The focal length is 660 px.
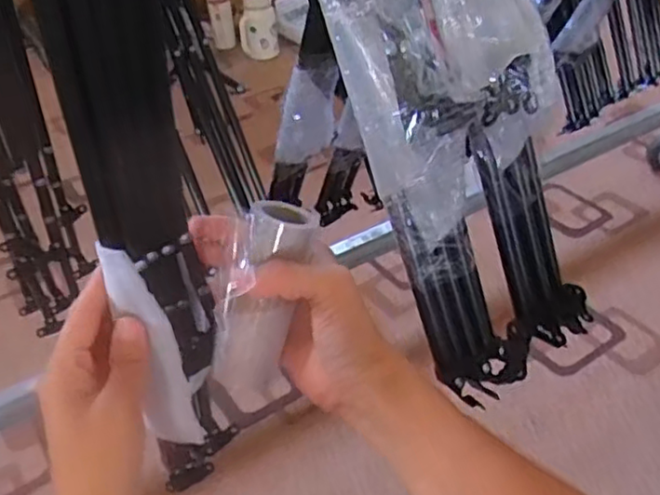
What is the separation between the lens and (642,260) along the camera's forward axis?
1344 millimetres

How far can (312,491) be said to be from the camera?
3.134ft

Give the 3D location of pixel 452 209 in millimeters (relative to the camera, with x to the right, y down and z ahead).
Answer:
(66, -20, 356)

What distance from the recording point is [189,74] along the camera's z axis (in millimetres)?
702

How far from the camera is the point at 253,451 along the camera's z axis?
0.975 metres

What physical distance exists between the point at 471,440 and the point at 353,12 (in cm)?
21.3

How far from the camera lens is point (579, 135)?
1541 mm

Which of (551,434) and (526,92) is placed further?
(551,434)

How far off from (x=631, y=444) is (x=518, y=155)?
84.1 cm

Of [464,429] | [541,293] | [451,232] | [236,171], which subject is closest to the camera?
[464,429]

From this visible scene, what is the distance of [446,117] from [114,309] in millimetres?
203

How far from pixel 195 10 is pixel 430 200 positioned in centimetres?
45.7

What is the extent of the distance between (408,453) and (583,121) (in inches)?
29.02

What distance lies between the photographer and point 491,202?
38.3cm

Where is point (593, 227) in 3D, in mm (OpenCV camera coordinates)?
(589, -45, 1475)

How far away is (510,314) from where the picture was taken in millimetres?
402

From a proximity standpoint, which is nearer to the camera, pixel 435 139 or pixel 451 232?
pixel 435 139

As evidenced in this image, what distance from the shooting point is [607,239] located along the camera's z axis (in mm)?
1371

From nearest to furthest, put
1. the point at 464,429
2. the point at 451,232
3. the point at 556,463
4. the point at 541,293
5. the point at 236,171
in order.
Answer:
1. the point at 464,429
2. the point at 451,232
3. the point at 541,293
4. the point at 236,171
5. the point at 556,463

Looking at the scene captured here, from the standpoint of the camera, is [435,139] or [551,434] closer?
[435,139]

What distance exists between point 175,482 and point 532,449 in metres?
0.724

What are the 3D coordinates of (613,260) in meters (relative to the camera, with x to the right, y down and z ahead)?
(0.569, 0.025, 1.323)

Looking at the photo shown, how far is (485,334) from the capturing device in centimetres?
38.9
